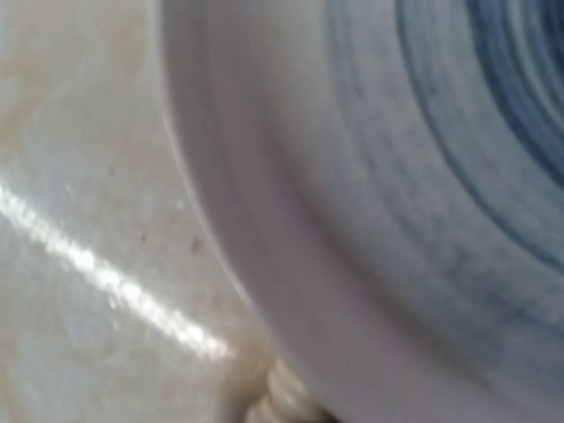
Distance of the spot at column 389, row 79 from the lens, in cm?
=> 7.5 cm, roughly.
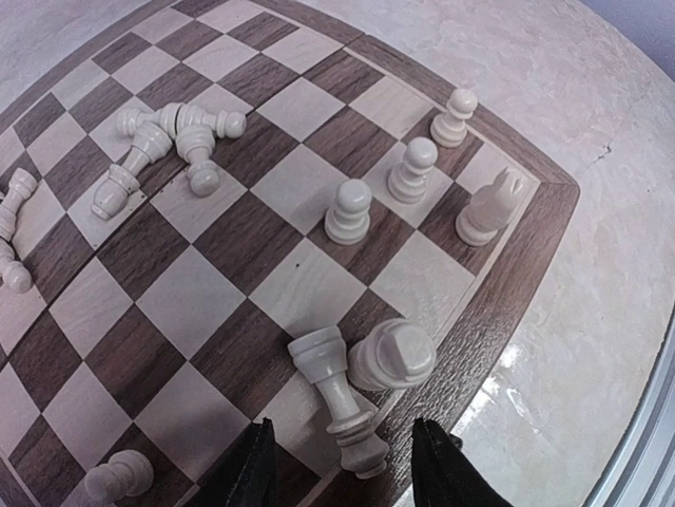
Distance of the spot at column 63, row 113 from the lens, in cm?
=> 15.1 cm, roughly.
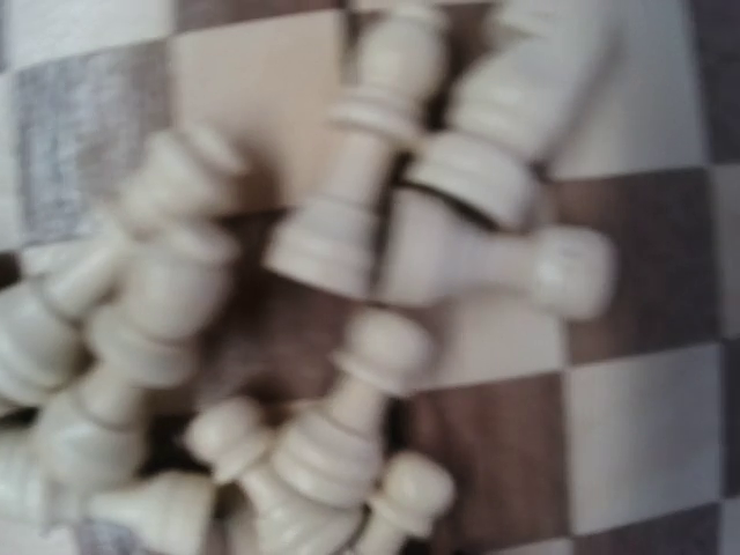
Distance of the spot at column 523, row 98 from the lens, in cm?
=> 7.5 cm, roughly.
